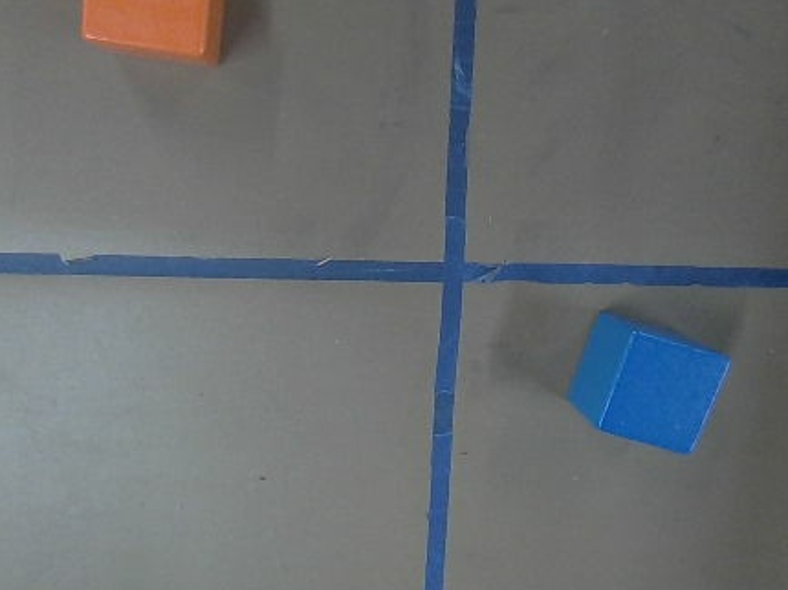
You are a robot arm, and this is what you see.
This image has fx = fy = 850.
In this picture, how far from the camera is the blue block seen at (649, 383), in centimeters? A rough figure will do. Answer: 38 centimeters from the camera.
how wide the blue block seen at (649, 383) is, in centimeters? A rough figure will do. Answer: My estimate is 7 centimeters.
